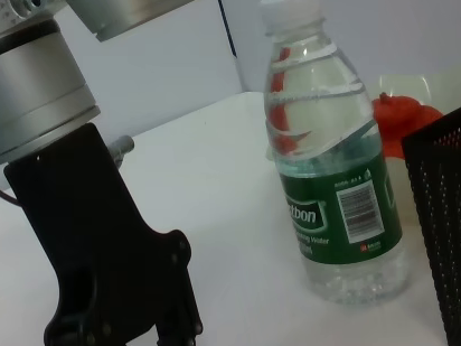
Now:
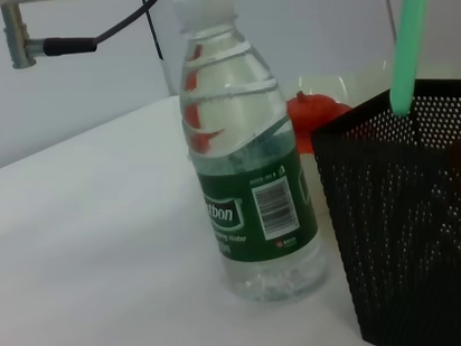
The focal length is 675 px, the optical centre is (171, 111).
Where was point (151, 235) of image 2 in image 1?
[228, 232]
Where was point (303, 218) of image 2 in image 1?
[388, 223]
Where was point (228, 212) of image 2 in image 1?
[311, 214]
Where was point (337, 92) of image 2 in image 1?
[420, 93]
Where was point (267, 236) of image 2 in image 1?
[351, 240]
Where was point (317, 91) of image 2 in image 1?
[400, 92]
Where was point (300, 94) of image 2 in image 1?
[383, 96]
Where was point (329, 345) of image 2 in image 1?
out of view
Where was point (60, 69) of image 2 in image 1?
[136, 65]
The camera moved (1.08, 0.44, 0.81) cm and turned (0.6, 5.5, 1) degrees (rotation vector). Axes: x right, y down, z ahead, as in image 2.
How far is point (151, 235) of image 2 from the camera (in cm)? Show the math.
In image 1: (228, 232)
Lens distortion: small
Corrected for the turn = (228, 232) rotated by (-0.6, -5.5, -1) degrees = (165, 238)
Parallax in x = 165 − 151 = 14 px
Pixels from centre = 165 − 171 = -6 px
Depth = (focal length × move right − pixels from centre × move ahead) / parallax = (675 × 1.08 − (-6) × 0.81) / 14 = (729 − (-4.86)) / 14 = 733.86 / 14 = 52.4 cm
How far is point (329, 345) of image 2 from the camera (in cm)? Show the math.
In image 1: out of view, so can't triangulate
Depth by eye ≈ 33.8 cm
